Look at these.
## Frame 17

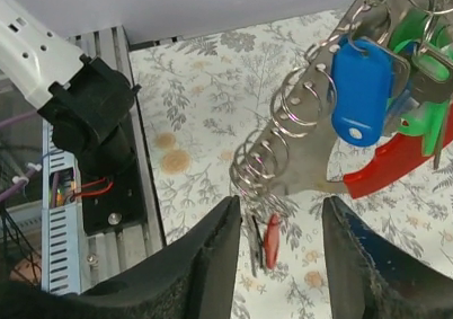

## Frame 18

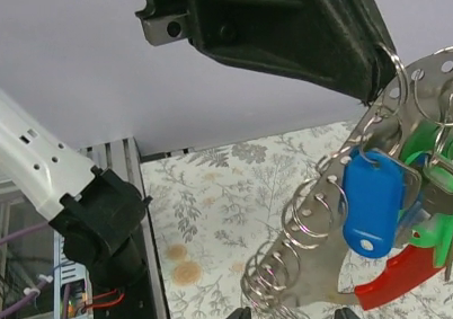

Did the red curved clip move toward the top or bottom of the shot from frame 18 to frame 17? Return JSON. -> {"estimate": "top"}
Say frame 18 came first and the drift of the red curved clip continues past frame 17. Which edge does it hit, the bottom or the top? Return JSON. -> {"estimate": "the top"}
